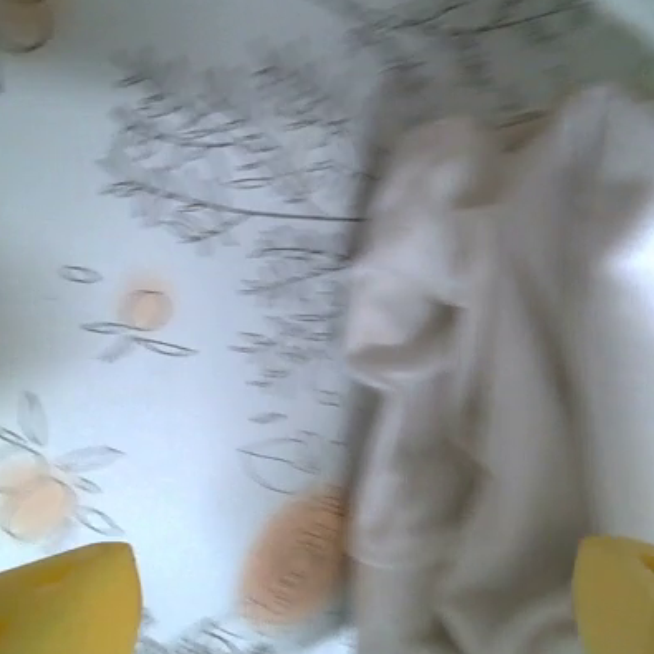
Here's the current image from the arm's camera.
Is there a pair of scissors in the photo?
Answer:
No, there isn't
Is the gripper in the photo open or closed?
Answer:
The gripper is open.
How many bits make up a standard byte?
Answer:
Eight bits
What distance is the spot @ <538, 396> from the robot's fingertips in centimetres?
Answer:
7.9 cm
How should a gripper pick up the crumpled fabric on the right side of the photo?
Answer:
Pinch a raised fold and lift gently
